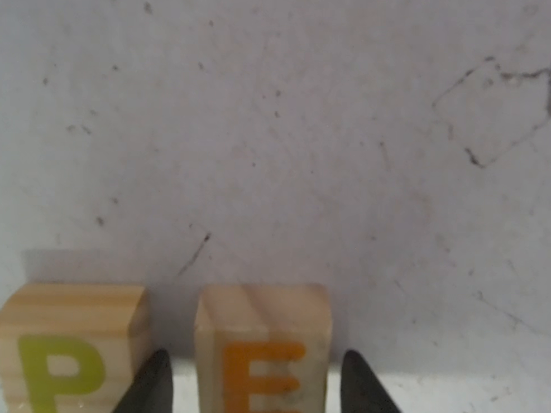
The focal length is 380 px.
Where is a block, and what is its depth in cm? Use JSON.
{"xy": [264, 328], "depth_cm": 7.9}
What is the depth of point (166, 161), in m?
0.082
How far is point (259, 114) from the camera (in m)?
0.079
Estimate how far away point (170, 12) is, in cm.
7.3
